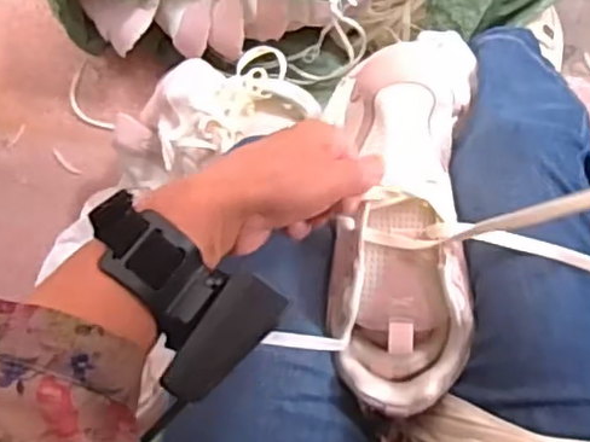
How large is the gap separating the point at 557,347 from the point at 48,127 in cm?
76.6

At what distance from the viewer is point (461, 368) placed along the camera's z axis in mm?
486

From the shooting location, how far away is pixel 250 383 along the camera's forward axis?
0.47 metres

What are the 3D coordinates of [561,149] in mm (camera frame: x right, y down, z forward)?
(184, -50, 499)

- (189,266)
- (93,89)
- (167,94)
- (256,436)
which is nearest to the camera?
(189,266)

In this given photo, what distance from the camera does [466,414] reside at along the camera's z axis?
476 millimetres

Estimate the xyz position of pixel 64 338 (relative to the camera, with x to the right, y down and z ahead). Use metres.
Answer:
(-0.095, 0.049, 0.310)

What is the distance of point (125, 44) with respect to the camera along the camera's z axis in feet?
2.90

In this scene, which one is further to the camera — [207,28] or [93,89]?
[93,89]

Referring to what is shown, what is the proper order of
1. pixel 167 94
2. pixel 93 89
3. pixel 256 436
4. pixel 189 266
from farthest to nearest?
1. pixel 93 89
2. pixel 167 94
3. pixel 256 436
4. pixel 189 266

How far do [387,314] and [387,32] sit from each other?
50.0cm

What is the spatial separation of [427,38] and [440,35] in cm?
1.4

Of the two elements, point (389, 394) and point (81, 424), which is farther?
point (389, 394)

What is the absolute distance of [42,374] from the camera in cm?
30.4

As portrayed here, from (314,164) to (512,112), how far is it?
0.700ft

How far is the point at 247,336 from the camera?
14.21 inches

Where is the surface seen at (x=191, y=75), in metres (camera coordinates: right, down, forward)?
(-0.111, -0.156, 0.797)

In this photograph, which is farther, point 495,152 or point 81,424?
point 495,152

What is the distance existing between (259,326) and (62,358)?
0.10 m

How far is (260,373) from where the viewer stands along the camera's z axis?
46.5cm

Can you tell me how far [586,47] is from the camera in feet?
3.09

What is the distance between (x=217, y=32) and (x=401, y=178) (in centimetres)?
44.8

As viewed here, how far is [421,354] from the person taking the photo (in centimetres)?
50.4
